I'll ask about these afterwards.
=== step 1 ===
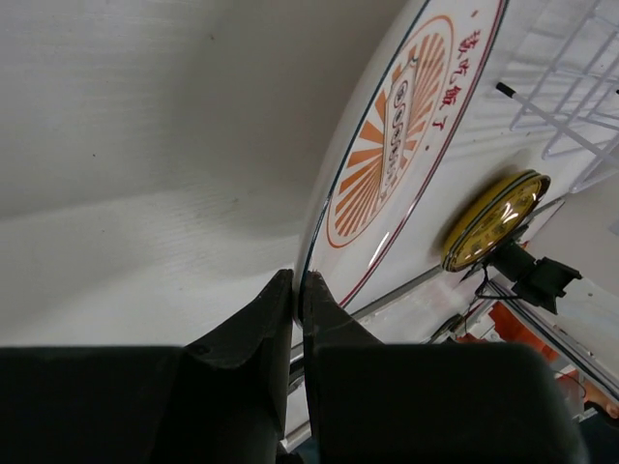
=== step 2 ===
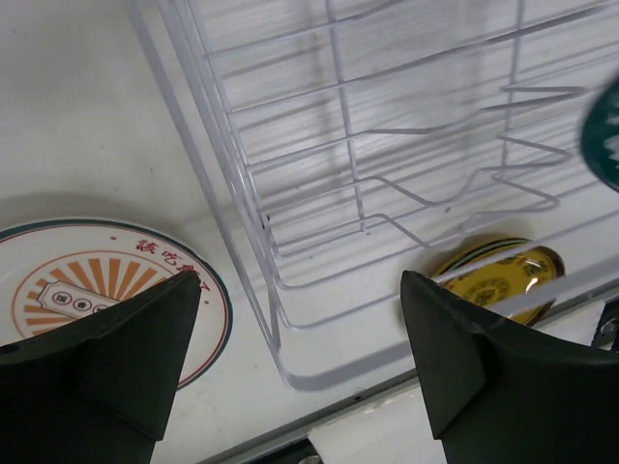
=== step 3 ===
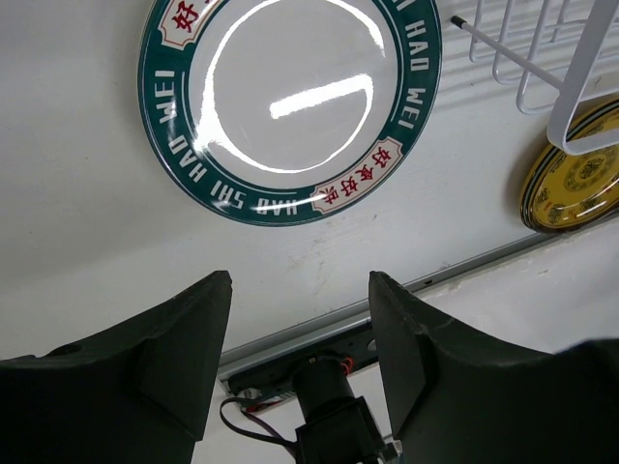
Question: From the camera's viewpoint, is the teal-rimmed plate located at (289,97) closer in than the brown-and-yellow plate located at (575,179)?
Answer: yes

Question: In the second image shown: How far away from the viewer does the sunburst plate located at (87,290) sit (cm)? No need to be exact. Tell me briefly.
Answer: About 24 cm from the camera.

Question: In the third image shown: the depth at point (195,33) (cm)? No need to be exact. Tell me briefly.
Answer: 19 cm from the camera.

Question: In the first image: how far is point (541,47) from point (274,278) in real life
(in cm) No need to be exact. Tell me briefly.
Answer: Somewhere around 25 cm.

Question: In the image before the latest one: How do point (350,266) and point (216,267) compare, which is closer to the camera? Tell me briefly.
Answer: Pretty sure it's point (216,267).

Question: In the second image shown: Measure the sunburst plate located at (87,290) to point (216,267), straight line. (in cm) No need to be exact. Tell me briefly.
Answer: approx 8 cm

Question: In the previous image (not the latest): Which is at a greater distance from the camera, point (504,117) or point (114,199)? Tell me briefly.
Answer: Probably point (504,117).

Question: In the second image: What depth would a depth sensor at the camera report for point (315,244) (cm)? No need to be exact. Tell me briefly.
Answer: Looks like 29 cm.

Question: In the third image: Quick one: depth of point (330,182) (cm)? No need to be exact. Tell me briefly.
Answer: About 28 cm from the camera.

